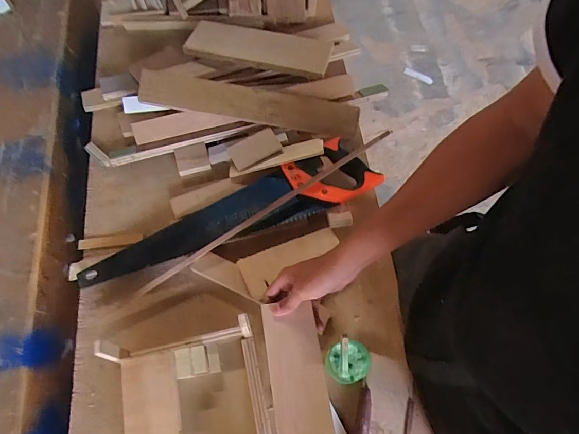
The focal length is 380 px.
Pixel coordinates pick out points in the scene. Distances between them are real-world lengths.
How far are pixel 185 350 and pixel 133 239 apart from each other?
227 mm

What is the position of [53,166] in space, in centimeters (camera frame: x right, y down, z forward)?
(-44.8, -9.6, 70.3)

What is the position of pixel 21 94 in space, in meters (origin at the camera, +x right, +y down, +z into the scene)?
(-0.538, -0.246, 0.748)

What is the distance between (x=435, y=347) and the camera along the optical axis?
1.453 ft

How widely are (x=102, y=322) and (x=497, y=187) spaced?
0.588 m

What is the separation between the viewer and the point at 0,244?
625 mm

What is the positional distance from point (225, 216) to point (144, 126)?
0.760 ft

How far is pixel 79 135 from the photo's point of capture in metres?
0.828

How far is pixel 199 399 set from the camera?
1.752ft

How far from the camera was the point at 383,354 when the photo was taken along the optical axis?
576 millimetres

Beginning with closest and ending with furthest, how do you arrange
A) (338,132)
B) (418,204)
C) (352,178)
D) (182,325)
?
(418,204) < (182,325) < (352,178) < (338,132)

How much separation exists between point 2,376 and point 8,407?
1.81 inches

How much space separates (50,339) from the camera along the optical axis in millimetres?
610

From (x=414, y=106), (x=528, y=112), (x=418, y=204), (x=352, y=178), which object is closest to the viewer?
(x=528, y=112)

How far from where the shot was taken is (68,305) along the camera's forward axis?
685 mm

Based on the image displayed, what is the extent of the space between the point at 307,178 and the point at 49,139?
497 mm

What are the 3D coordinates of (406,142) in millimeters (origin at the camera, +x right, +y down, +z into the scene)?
(490, -311, 1679)

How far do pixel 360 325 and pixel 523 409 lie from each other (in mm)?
303

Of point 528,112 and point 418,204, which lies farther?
point 418,204

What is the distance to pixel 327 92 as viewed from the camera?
750 millimetres

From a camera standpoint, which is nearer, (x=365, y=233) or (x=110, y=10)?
(x=365, y=233)

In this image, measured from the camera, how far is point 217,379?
549mm

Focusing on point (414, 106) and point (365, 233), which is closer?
point (365, 233)
